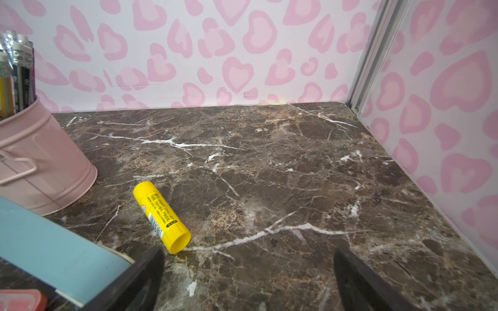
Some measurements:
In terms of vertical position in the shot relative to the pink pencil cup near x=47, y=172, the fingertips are further down.
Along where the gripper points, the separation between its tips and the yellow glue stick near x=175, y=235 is 0.06 m.
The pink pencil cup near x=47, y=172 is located 0.26 m from the end effector's fingertips.
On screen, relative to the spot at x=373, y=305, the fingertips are higher.
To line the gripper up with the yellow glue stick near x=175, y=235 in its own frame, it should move 0.07 m left and 0.06 m down.
